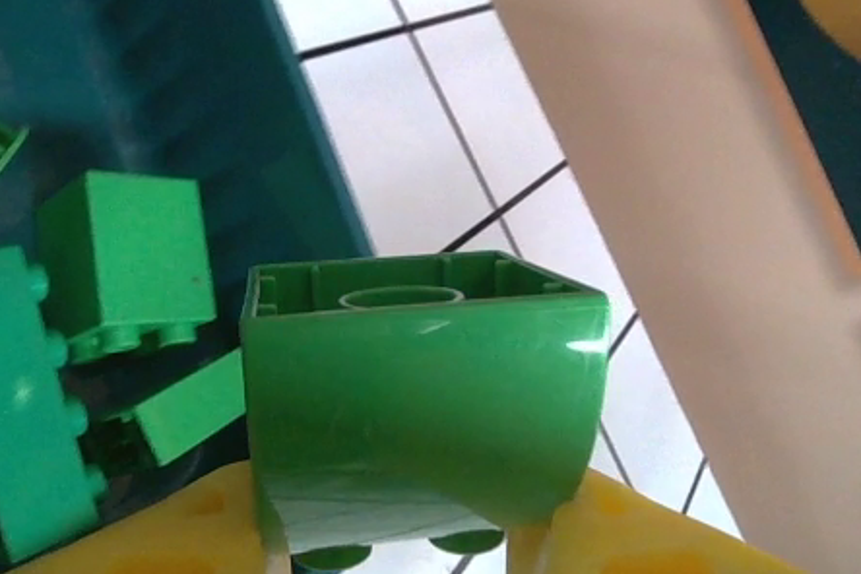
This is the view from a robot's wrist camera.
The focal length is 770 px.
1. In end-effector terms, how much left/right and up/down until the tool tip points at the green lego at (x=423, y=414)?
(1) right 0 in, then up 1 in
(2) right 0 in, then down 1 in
1
